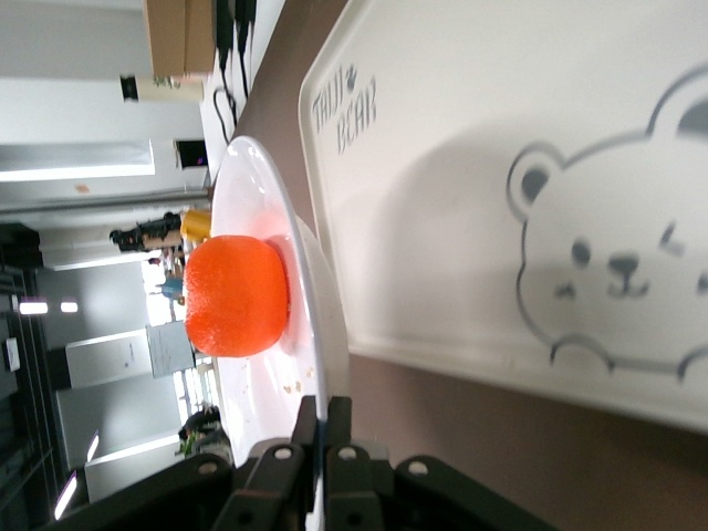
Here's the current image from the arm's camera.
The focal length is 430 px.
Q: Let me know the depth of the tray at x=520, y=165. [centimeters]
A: About 19.5 centimetres
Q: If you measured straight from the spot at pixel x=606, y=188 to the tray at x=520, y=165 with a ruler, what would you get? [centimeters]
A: About 4.3 centimetres
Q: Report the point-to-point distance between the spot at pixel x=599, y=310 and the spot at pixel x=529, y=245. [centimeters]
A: About 4.3 centimetres
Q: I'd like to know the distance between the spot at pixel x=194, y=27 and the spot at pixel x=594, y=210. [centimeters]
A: About 92.9 centimetres
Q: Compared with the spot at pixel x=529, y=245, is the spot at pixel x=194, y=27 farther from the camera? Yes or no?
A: Yes
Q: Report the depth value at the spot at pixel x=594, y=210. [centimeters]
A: About 16.6 centimetres
